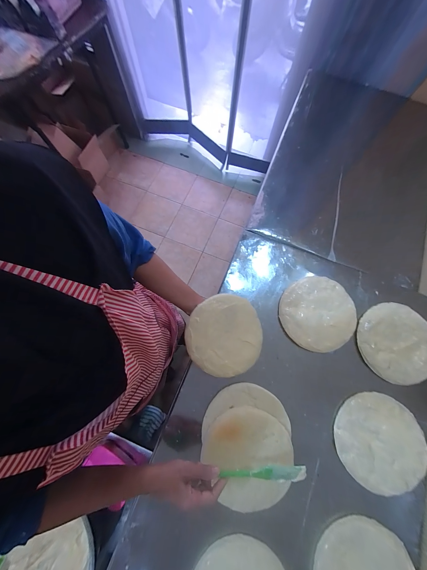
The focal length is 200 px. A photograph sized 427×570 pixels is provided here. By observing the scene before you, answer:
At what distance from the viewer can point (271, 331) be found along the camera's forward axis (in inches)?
22.04

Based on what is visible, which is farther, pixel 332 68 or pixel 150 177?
pixel 150 177

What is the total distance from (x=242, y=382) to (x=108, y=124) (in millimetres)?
2017

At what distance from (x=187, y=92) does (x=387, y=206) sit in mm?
1878

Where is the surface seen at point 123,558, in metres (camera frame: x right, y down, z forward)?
(-0.182, 0.553, 0.412)

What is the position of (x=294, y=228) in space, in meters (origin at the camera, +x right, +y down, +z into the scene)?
(0.293, -0.203, 0.734)

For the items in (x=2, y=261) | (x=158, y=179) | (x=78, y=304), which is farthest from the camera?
(x=158, y=179)

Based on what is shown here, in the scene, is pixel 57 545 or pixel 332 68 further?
pixel 332 68

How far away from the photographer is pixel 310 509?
0.452 m

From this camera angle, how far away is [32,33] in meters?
0.951

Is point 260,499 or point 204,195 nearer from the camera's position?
point 260,499

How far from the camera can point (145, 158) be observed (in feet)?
5.653

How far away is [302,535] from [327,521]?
0.219 ft

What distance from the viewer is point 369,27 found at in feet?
2.789

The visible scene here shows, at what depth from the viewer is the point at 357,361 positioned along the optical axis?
54.1 centimetres

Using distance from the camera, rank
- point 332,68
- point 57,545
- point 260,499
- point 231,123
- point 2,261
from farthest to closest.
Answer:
point 231,123
point 332,68
point 57,545
point 260,499
point 2,261

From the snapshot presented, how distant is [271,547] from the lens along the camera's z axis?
422 millimetres

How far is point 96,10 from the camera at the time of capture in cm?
103.2

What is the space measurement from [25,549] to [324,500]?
807mm

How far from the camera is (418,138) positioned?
848 millimetres

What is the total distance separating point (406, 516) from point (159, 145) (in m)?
2.381

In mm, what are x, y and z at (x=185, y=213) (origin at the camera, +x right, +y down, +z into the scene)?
(-218, -552, 1568)

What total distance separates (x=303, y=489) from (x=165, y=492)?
0.333 meters
